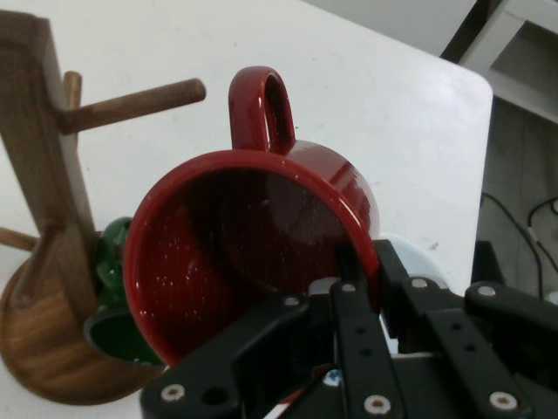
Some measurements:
larger camera distance the dark green mug at <114, 279> or the wooden mug tree at <39, 174>: The dark green mug.
sensor-to-pixel <288, 269> distance: 24.4 centimeters.
the red mug at <252, 253> depth (from camera): 24.5 centimeters.
pixel <437, 106> depth from viewpoint: 61.4 centimeters.
